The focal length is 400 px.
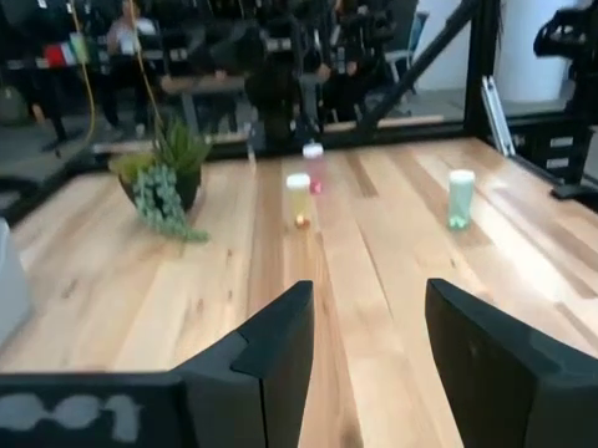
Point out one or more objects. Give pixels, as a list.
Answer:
- bottles (298, 199)

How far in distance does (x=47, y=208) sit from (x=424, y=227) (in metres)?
0.533

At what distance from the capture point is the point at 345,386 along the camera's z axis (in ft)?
0.887

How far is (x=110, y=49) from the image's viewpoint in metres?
3.680

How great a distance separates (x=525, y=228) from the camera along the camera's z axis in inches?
16.78

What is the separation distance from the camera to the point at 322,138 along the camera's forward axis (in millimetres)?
739

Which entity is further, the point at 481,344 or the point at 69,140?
the point at 69,140

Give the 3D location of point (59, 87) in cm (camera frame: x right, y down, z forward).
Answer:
(-213.5, -122.2, 381.6)

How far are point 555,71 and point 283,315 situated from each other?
424.9 centimetres

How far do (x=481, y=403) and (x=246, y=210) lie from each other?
1.589 feet

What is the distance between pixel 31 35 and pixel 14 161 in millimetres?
1133

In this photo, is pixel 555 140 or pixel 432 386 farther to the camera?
pixel 555 140

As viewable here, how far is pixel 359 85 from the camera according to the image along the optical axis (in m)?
2.448

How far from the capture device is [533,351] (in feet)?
0.203

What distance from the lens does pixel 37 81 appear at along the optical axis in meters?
3.790

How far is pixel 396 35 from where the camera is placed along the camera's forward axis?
234.8 cm

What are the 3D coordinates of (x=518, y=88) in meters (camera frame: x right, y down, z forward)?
(2.004, -1.233, 3.494)

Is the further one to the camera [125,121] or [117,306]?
[125,121]
